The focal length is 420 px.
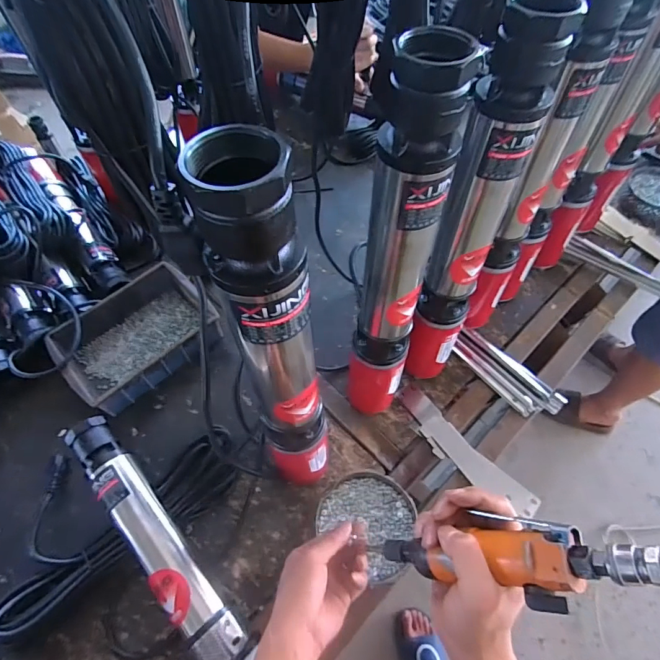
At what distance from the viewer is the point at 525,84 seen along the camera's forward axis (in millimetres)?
329

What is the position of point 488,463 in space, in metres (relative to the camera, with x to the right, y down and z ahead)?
(0.242, 0.204, 0.637)

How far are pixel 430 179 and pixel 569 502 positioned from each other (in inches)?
54.27

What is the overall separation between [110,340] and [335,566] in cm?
56.3

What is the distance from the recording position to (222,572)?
0.577m

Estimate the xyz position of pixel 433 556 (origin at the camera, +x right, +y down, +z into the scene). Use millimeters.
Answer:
(85, 187, 344)

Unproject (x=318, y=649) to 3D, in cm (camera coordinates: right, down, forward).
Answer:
(-1.1, 30.6, 39.9)

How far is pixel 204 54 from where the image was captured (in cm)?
64.4

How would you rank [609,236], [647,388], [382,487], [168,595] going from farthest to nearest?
[647,388] → [609,236] → [382,487] → [168,595]

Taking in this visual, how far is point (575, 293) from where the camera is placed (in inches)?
32.59

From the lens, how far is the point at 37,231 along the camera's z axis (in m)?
0.788

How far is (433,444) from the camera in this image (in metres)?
0.663

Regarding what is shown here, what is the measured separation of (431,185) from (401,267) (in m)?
0.110

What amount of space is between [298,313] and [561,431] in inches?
61.64

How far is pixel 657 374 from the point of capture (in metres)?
1.268

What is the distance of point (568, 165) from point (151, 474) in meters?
0.751

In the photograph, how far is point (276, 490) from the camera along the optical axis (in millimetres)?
633

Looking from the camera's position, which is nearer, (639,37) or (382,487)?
(639,37)

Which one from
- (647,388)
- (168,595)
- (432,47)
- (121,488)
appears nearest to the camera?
(432,47)

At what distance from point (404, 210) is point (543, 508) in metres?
1.355

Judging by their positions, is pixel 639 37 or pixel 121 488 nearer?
pixel 639 37

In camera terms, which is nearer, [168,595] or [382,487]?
[168,595]

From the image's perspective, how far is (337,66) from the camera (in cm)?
47.6
